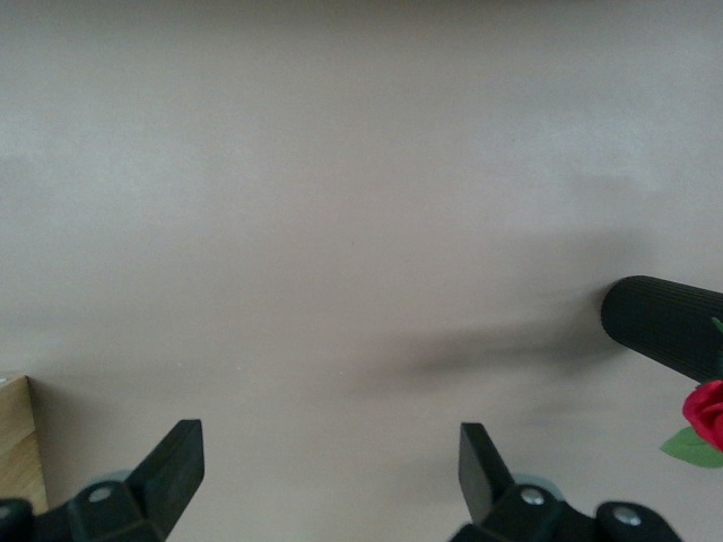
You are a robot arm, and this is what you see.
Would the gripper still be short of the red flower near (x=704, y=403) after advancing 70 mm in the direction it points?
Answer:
yep
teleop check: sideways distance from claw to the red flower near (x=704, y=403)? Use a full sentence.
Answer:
For the fingers to line up with the red flower near (x=704, y=403), the hand should shift 229 mm to the right.
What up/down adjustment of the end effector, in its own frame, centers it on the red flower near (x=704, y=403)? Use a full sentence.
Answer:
In the gripper's own frame, the vertical correction needed to align with the red flower near (x=704, y=403) is 37 mm down.
